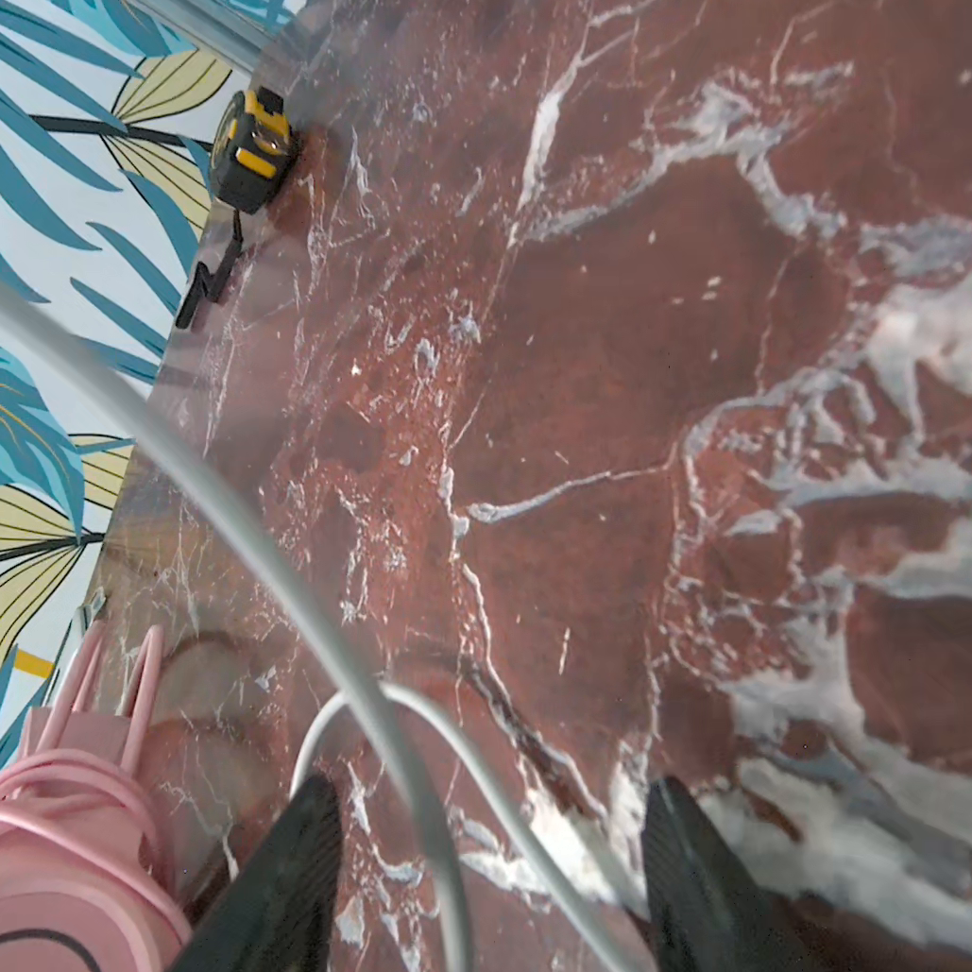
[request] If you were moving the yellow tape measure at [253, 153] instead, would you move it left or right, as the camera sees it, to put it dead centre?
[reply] right
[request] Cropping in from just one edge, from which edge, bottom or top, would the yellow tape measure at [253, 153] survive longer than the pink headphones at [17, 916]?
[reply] bottom
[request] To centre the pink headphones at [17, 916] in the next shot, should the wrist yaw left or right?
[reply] left
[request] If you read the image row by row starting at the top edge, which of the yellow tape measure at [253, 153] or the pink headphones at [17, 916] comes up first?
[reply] the yellow tape measure
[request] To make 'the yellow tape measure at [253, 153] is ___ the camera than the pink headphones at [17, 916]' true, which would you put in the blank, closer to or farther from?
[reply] farther from
